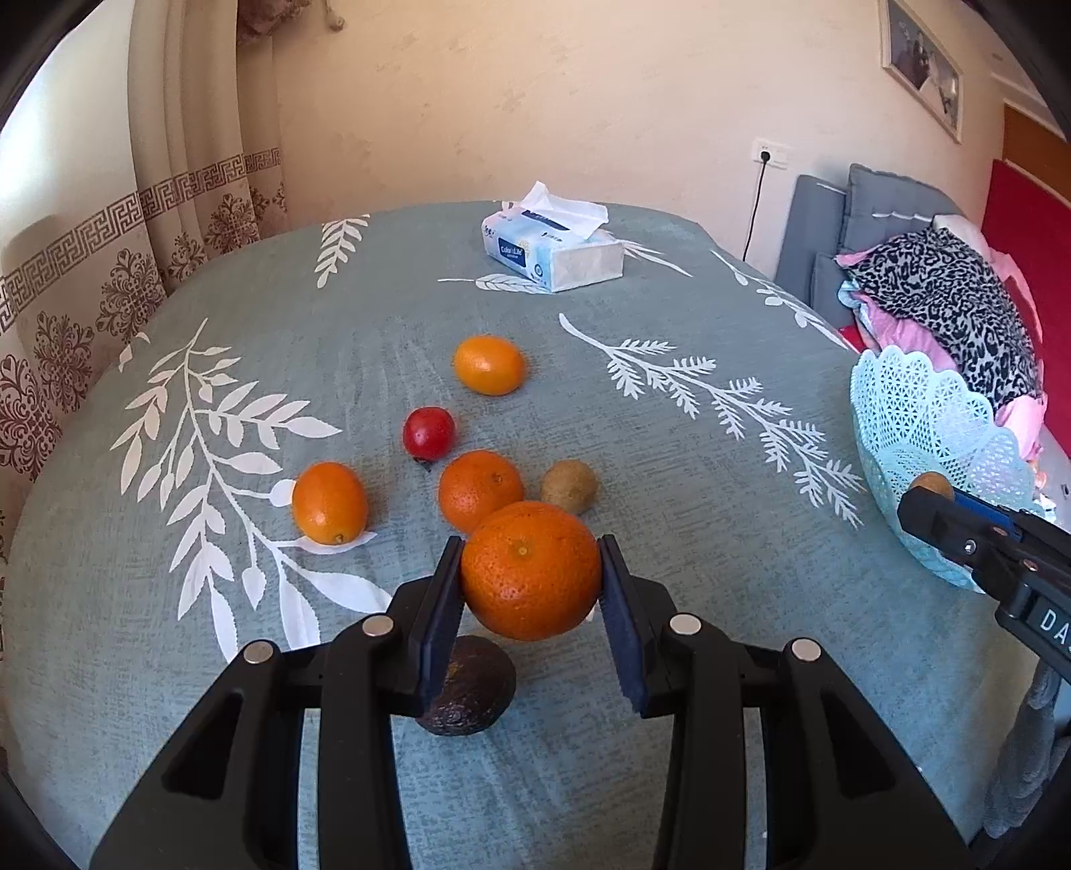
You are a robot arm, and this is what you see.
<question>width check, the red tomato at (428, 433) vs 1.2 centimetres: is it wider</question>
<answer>Yes</answer>
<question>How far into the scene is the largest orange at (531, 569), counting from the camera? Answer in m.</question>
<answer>Roughly 0.095 metres.</answer>
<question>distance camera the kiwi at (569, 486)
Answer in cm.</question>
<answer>Estimated at 18.7 centimetres.</answer>
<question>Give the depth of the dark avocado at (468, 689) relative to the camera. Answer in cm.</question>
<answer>I'd say 11.4 centimetres.</answer>
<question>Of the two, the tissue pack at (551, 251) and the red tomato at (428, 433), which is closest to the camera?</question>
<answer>The red tomato is nearer the lens.</answer>
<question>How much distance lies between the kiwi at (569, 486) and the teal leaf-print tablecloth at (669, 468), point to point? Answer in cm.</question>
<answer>My estimate is 7.0 centimetres.</answer>
